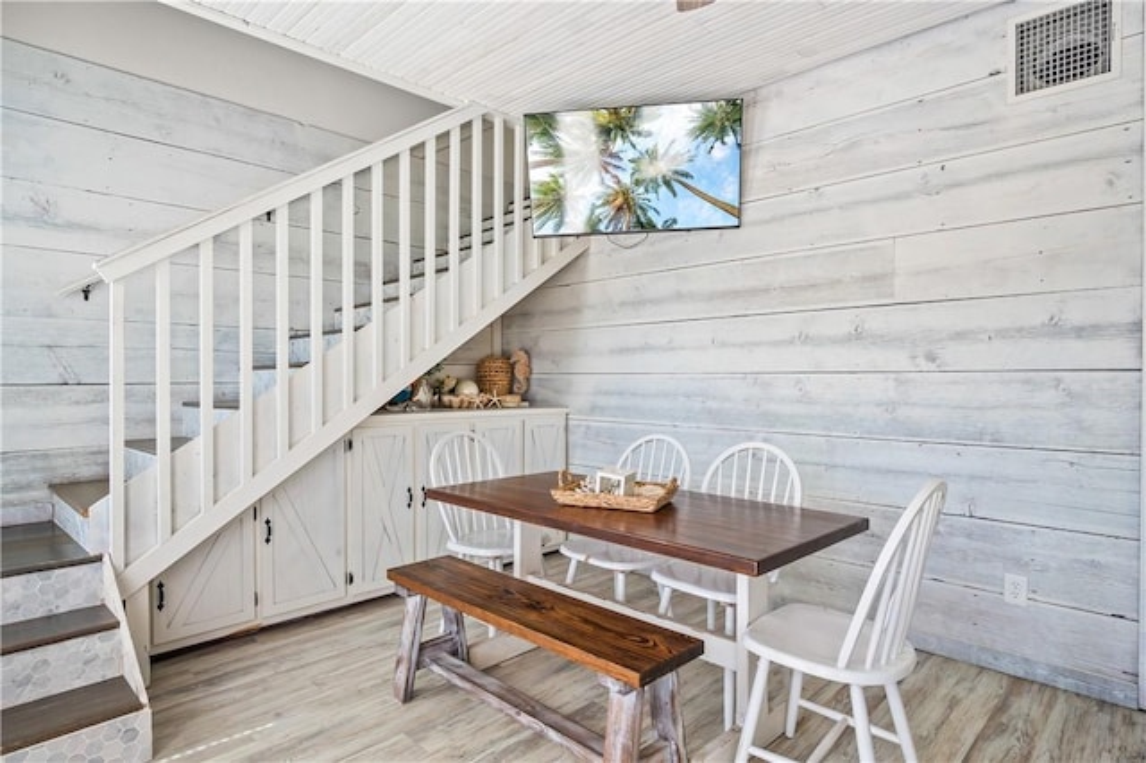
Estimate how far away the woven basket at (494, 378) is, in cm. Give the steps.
Opposite edges: (494, 354), (494, 396)
Real span ≈ 29.4 cm
Span in pixels = 396 - 354 = 42 px
Focal length ≈ 650 px
Depth = focal length · real span / span in pixels = 650 · 29.4 / 42 = 455.0 cm
